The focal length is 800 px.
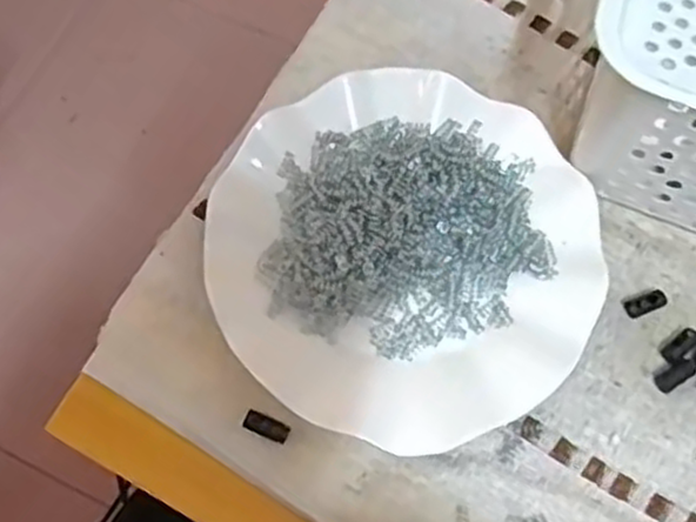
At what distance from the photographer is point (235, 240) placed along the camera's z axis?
0.382 m

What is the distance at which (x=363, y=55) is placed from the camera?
0.443 m

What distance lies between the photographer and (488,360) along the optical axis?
1.224ft

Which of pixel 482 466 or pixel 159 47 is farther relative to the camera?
pixel 159 47

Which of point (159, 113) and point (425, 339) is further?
point (159, 113)

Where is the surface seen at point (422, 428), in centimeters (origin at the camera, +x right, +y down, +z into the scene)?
(3.3, 7.4, 35.5)

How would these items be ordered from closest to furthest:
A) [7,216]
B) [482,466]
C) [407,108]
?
[482,466] → [407,108] → [7,216]

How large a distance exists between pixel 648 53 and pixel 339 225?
203 mm

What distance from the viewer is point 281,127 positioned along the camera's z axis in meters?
0.402

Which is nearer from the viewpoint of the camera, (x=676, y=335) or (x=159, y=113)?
(x=676, y=335)

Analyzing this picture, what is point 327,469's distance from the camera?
1.194ft

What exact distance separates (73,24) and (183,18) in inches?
5.59

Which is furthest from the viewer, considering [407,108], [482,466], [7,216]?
[7,216]

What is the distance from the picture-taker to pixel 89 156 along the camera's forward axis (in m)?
0.961

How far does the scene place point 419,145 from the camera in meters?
0.404

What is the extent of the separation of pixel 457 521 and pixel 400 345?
0.083 metres

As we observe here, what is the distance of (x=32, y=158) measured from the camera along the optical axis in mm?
953

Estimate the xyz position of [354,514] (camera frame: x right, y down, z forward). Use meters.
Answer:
(0.003, 0.113, 0.358)

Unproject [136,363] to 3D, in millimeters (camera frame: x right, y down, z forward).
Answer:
(-100, 49, 378)

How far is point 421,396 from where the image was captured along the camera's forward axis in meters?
0.365

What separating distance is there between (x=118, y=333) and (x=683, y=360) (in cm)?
26.8

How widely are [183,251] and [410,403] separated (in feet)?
0.442

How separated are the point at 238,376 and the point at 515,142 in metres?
0.179
